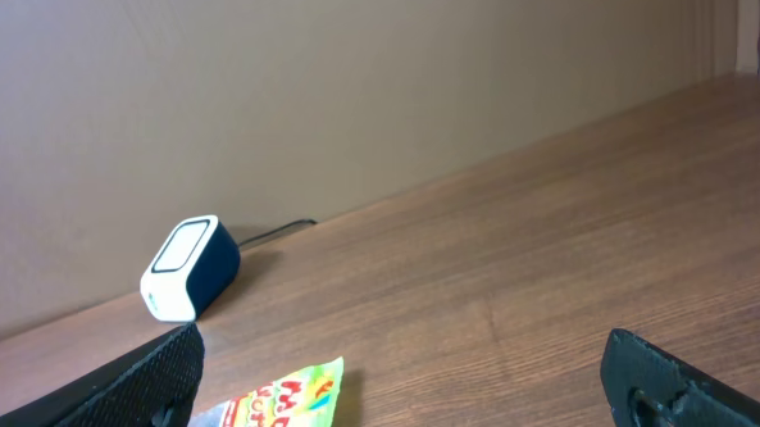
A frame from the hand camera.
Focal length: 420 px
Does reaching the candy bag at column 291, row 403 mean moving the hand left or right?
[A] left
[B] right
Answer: A
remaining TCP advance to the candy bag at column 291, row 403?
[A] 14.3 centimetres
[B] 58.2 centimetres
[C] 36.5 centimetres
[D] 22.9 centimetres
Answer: A
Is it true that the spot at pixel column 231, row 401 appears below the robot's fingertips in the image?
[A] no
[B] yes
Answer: B
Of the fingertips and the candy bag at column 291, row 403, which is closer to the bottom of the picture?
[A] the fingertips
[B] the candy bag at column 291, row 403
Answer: B
